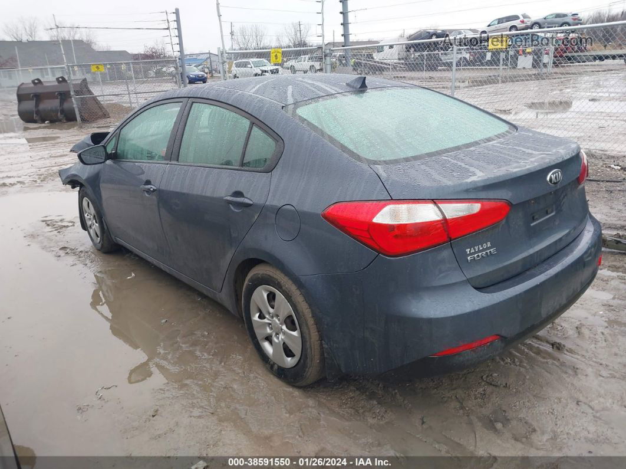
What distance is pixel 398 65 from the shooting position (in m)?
10.9

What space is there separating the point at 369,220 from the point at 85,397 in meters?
1.98

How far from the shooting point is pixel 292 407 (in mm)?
2650

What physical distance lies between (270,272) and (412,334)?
0.85 meters

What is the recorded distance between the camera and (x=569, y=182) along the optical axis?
252 cm

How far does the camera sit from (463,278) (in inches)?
83.6

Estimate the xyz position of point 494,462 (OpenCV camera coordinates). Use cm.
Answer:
(82, 102, 220)

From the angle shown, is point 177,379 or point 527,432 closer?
point 527,432

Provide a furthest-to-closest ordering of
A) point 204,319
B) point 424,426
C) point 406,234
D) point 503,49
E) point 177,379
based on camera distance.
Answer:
1. point 503,49
2. point 204,319
3. point 177,379
4. point 424,426
5. point 406,234

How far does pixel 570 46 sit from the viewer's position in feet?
30.3

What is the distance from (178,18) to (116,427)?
16.7 meters

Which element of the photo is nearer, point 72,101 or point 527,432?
point 527,432

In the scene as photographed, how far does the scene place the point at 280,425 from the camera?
99.2 inches

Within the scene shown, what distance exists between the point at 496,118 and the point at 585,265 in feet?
3.84

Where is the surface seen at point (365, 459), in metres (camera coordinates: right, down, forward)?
(0.24, 1.05, 2.29)

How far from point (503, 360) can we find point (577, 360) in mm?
419

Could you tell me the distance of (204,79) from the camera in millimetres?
30844

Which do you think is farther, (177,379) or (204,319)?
(204,319)

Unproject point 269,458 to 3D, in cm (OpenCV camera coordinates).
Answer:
(-21, 106, 233)

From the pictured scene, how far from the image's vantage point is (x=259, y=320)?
2838 mm

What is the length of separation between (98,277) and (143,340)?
1391 millimetres

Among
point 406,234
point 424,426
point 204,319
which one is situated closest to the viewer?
point 406,234

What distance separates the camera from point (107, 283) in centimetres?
438
